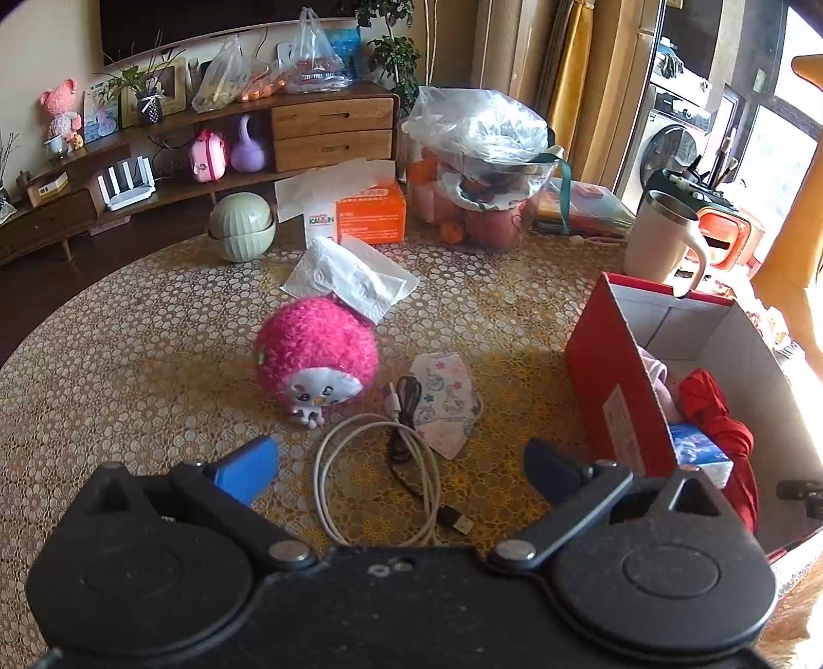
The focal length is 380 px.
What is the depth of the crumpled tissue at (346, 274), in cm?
45.7
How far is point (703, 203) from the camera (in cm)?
42.7
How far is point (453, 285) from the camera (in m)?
0.455
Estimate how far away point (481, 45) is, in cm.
127.7
